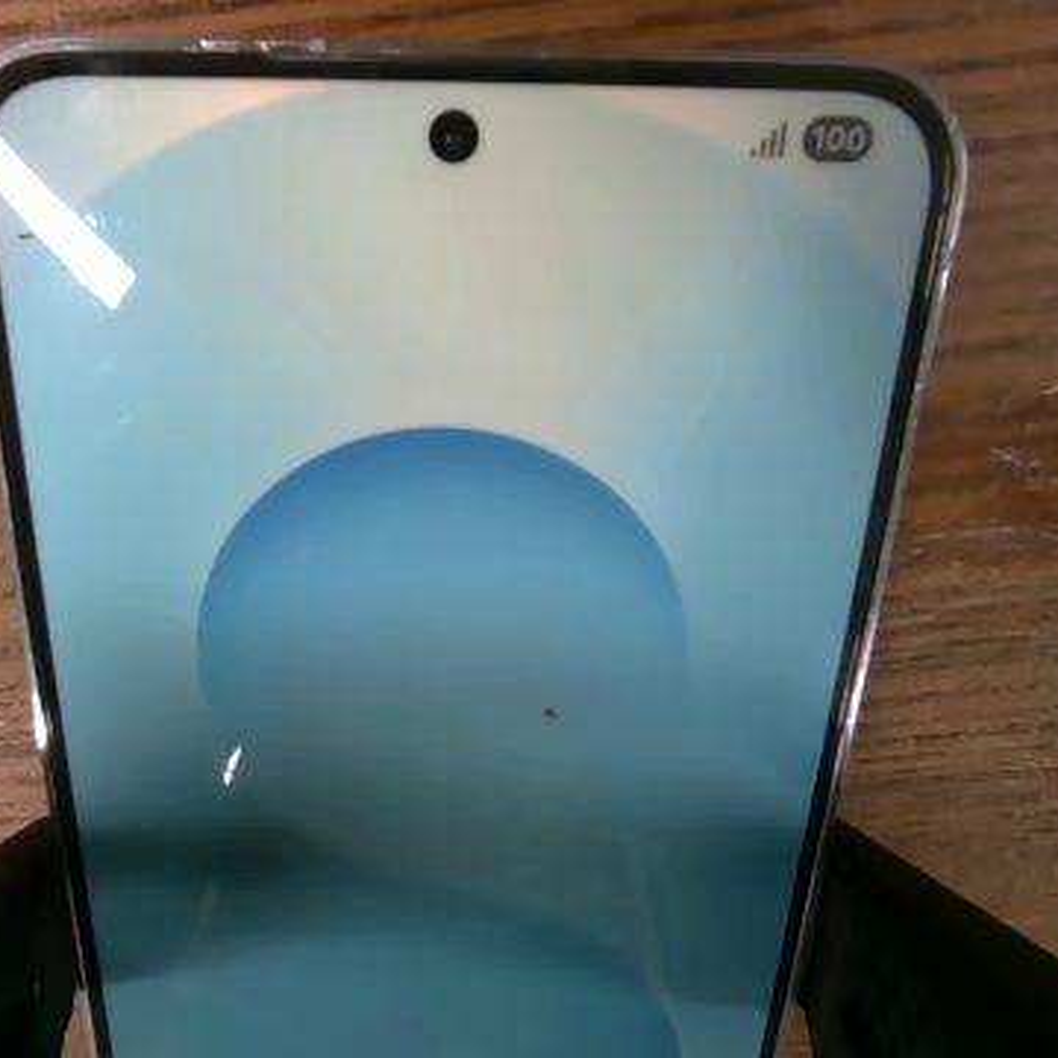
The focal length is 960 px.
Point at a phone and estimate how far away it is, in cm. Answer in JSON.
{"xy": [456, 324], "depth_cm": 7.2}
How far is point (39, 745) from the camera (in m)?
0.088
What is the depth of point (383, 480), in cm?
7.7
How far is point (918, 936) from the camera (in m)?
0.073
